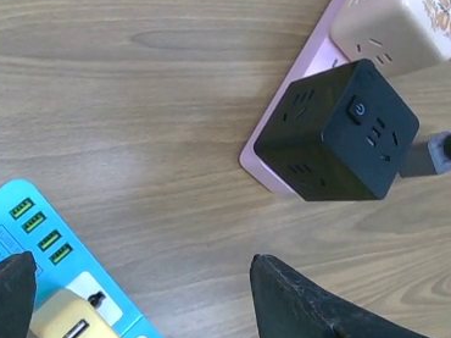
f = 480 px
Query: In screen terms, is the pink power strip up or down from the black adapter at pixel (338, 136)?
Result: up
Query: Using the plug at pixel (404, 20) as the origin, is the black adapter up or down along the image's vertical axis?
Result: down
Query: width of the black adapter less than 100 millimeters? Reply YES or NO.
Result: YES
